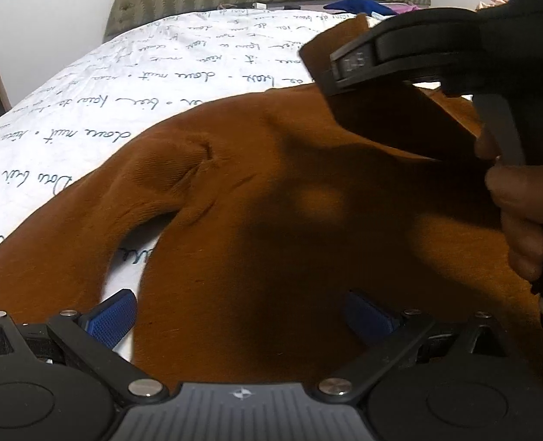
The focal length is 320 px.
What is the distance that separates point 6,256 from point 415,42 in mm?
246

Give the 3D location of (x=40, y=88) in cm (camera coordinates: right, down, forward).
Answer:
(-39.7, -23.0, 41.8)

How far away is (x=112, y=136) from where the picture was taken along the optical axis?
10.27 inches

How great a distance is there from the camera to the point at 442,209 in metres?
0.206

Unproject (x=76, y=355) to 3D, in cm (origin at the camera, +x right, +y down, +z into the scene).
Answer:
(-4.8, 3.5, 6.5)

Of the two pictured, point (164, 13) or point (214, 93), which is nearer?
point (214, 93)

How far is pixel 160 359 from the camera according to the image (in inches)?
5.05

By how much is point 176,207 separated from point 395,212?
0.457ft

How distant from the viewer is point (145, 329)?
13.7 centimetres

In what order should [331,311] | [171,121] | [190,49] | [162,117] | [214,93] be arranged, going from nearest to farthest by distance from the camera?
[331,311] → [171,121] → [162,117] → [214,93] → [190,49]

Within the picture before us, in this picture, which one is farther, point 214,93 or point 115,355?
point 214,93

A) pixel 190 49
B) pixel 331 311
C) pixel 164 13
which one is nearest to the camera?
pixel 331 311

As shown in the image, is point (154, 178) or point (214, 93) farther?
point (214, 93)

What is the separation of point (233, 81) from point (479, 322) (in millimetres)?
351

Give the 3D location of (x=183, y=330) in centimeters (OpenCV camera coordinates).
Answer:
(-4.0, 5.2, 14.0)

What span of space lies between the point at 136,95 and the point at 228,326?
286mm

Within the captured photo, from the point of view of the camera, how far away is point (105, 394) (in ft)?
0.171

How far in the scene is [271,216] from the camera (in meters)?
0.197

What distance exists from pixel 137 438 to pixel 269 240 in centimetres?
14.5

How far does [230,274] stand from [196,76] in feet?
0.943

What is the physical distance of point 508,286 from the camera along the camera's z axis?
0.160m

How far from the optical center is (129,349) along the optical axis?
0.435ft

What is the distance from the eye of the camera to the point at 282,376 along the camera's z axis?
130 mm
